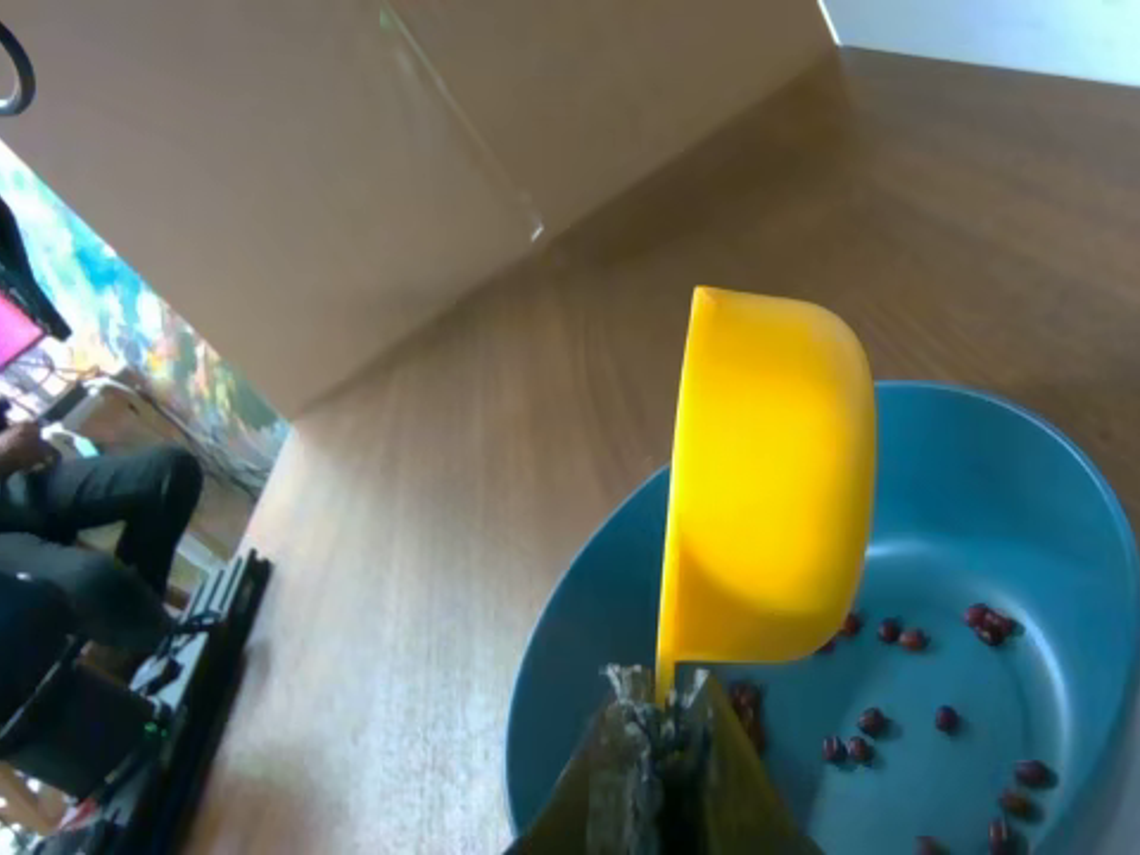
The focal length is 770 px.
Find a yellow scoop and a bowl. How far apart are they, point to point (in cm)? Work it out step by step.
Yellow scoop: pixel (770, 488), depth ≈ 10.2 cm
Bowl: pixel (1003, 533), depth ≈ 22.9 cm
Difference in the image plane ≈ 8.8 cm
Depth difference = 22.9 − 10.2 = 12.7 cm
Straight-line distance = √(difference in the image plane² + depth difference²) = √(8.8² + 12.7²) = 15.5 cm
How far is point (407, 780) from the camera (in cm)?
37.3
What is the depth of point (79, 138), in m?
0.794
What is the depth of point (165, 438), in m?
2.374
